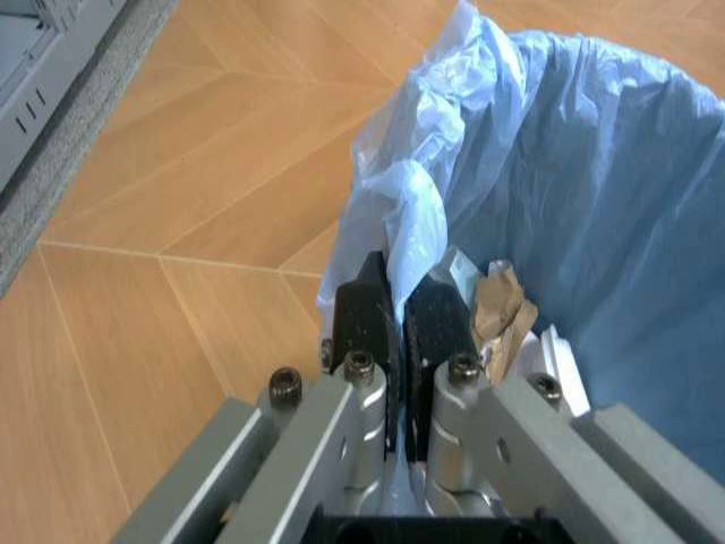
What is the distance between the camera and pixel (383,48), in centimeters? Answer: 90.1 cm.
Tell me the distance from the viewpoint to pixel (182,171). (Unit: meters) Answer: 0.682 m.
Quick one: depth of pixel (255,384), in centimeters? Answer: 51.2 cm.
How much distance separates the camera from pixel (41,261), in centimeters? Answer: 58.0 cm.
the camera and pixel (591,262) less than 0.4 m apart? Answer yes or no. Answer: Yes.
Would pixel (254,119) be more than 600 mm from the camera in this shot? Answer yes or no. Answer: Yes.
